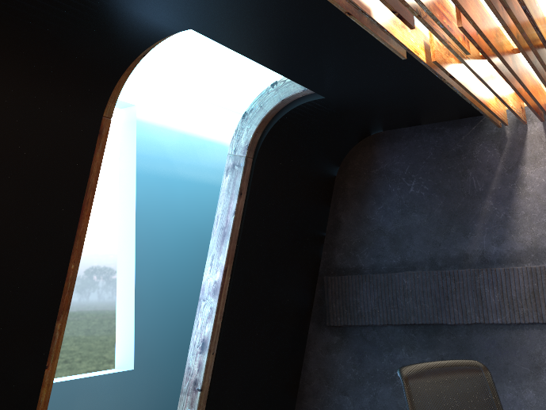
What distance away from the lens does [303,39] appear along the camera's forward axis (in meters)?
4.00

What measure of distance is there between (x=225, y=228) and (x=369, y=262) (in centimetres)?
175

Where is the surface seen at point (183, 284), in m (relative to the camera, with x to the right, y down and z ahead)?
(-0.83, 0.72, 6.60)

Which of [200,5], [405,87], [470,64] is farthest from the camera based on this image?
[405,87]

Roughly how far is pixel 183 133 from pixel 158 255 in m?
1.25

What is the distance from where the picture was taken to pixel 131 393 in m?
5.88

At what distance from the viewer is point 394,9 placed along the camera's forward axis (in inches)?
131

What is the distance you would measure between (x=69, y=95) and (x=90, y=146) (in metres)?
0.35

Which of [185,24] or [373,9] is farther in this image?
[185,24]

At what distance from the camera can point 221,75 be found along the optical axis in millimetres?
6325

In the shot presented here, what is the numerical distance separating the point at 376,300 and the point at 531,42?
3.28 meters

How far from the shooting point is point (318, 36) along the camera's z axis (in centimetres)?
396

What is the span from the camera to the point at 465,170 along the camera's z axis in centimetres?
628

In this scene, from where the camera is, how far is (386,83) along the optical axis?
4990mm

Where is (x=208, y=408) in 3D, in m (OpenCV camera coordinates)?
(-0.50, 1.52, 5.57)

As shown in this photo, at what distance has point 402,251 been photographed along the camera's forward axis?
6514 millimetres

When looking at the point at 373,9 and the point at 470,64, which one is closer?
the point at 373,9

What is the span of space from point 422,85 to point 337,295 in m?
2.46

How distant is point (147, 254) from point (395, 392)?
2.49 meters

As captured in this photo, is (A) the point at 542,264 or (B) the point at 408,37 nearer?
(B) the point at 408,37

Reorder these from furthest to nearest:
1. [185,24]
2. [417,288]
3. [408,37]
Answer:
1. [417,288]
2. [408,37]
3. [185,24]

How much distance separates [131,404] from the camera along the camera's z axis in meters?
5.87

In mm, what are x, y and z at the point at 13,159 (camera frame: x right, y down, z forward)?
(-1332, -230, 3546)
